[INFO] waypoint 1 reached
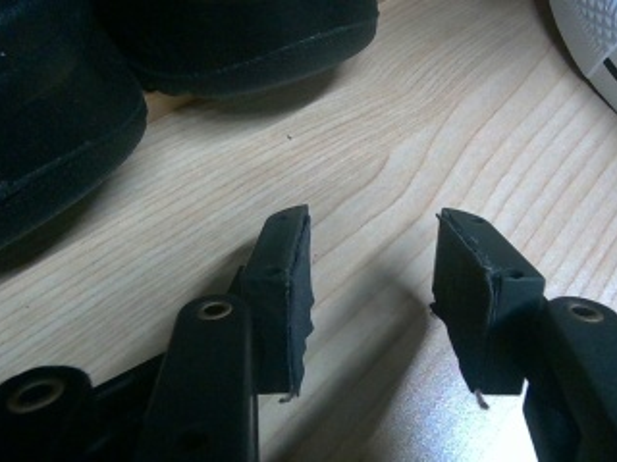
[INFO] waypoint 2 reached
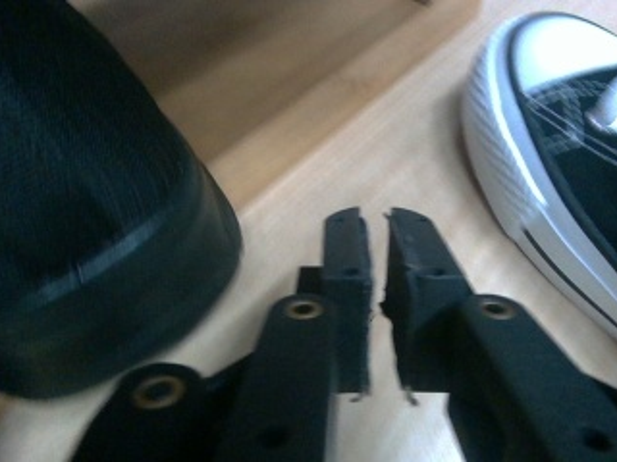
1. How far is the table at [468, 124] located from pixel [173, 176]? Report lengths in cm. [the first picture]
10.2
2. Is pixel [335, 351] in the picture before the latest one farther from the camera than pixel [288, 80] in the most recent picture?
No.
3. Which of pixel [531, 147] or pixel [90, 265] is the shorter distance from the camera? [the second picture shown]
pixel [90, 265]
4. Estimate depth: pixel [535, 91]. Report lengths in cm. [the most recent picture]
13.5
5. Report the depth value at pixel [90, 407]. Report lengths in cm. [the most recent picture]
12.9
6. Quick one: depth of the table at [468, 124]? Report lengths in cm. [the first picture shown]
14.8
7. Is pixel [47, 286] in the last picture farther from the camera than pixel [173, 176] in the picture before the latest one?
No.
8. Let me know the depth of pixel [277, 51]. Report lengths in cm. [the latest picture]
22.1
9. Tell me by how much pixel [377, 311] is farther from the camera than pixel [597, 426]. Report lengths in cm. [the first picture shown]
6.1
